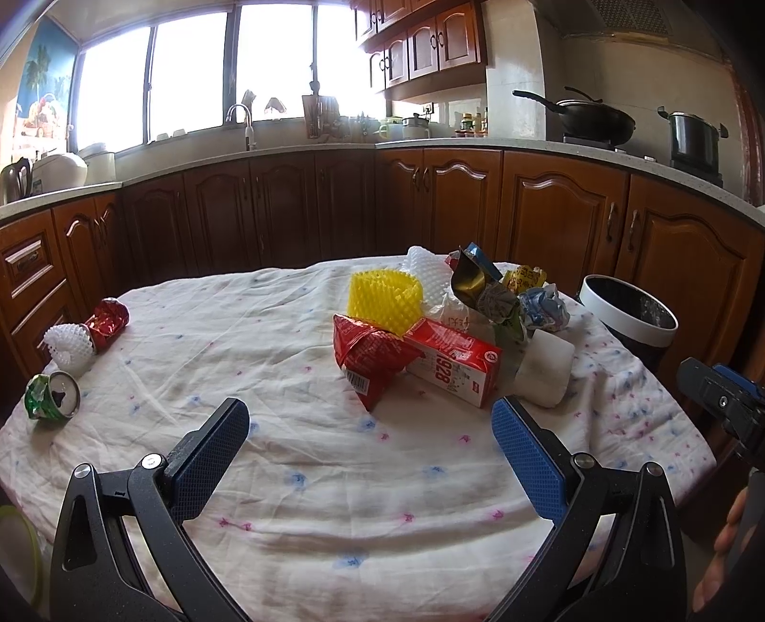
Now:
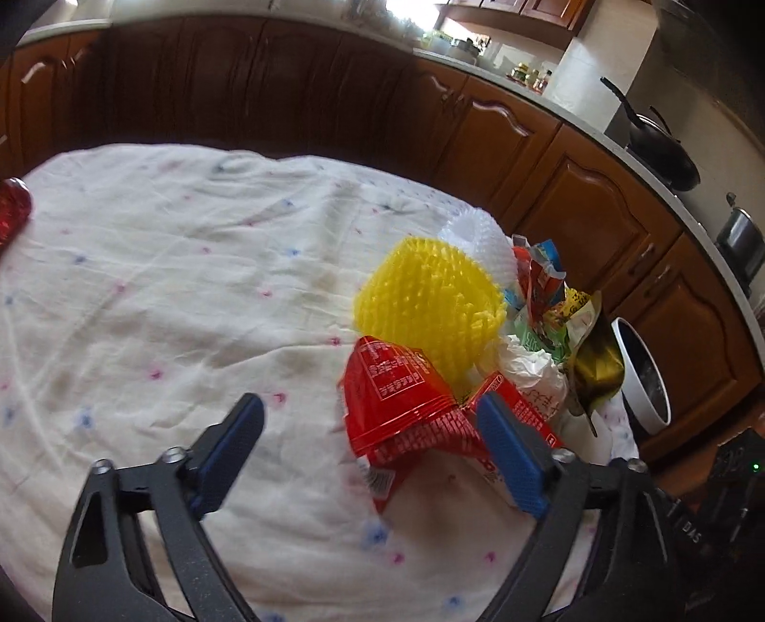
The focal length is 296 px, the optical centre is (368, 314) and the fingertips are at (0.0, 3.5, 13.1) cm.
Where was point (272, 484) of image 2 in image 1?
[303, 403]
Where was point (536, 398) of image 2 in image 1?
[453, 322]
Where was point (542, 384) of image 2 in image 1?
[449, 311]
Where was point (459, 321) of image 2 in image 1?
[390, 299]
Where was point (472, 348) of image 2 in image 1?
[405, 312]
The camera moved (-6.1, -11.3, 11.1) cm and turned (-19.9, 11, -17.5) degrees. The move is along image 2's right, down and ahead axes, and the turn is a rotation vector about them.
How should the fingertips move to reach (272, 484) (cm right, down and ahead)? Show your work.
Match in image 1: (303, 403)
Lens distortion: too large to triangulate
Depth ~ 11.9 cm
Right of the camera ~ -4.6 cm
Down from the camera ~ 8.1 cm
Offset = (right, down, depth) - fingertips = (-4.6, 8.1, 11.9) - (0.0, 3.5, 13.1) = (-4.6, 4.6, -1.2) cm
Between the fingers? no
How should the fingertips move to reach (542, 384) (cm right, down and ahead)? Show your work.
Match in image 1: (449, 311)
Lens distortion: large, but it has little effect on this depth
With the camera's turn undone = (449, 311) rotated by (19.9, -11, 17.5) degrees = (406, 224)
Disparity in y = 224 - 384 = -160 px
Pixels from centre = 224 - 314 = -90 px
Depth = (focal length * move down - pixels from centre * move ahead) / disparity = (296 * (-11.3) - (-90) * 11.1) / (-160) = (-3344.8 - (-999)) / (-160) = -2345.8 / (-160) = 14.7 cm
Right of the camera ~ 10.2 cm
Down from the camera ~ 4.1 cm
Offset = (right, down, depth) - fingertips = (10.2, 4.1, 14.7) - (0.0, 3.5, 13.1) = (10.2, 0.6, 1.6) cm
Between the fingers? no
